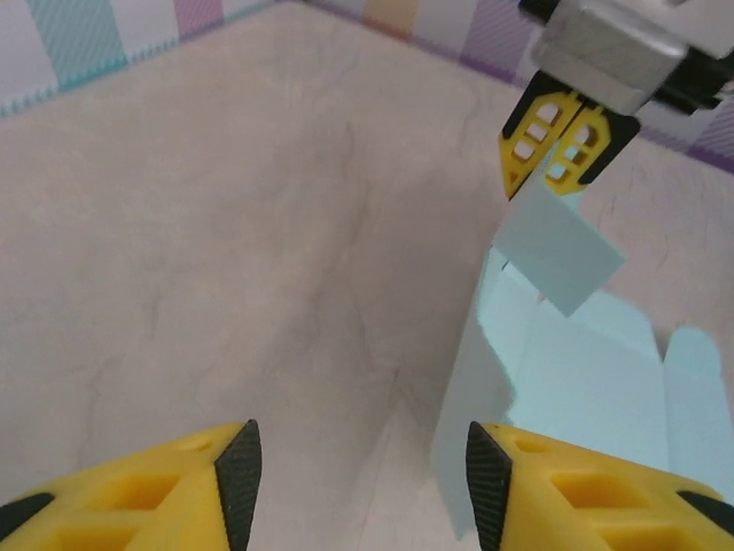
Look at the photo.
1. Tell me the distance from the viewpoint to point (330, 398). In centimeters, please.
It's roughly 28.6 cm from the lens.
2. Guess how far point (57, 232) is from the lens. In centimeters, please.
33.8 cm from the camera.
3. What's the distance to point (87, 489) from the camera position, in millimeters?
Roughly 64 mm.
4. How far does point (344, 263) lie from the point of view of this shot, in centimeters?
36.1 cm from the camera.
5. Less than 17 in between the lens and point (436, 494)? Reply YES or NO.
YES.
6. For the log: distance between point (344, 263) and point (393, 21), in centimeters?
Estimated: 53.1 cm.
